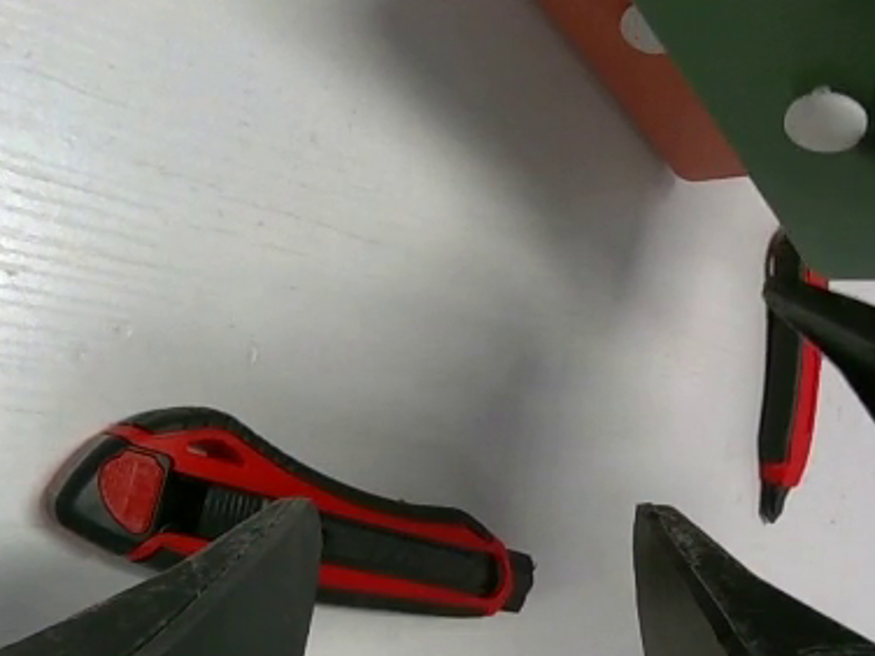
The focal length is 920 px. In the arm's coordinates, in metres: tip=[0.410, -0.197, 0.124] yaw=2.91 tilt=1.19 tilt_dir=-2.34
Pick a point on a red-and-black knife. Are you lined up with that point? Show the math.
Red-and-black knife: pixel (164, 480)
Spot straight below the gripper: (170, 504)
Offset right in the picture ≈ -0.001 m
Offset up in the picture ≈ 0.006 m
Picture right, in the arm's axes = (cos(yaw), sin(yaw)) = (cos(2.91), sin(2.91)) = (-0.973, 0.230)
Picture up, in the arm's axes = (-sin(yaw), cos(yaw)) = (-0.230, -0.973)
Move = offset right · picture right + offset up · picture up = -0.001 · (-0.973, 0.230) + 0.006 · (-0.230, -0.973) = (0.000, -0.006) m
New position = tip + move = (0.410, -0.197) + (0.000, -0.006) = (0.410, -0.203) m
Length of the move = √(0.000² + (-0.006)²) = 0.006 m
Lined up (within 0.02 m)? 0.006 < 0.02, so yes
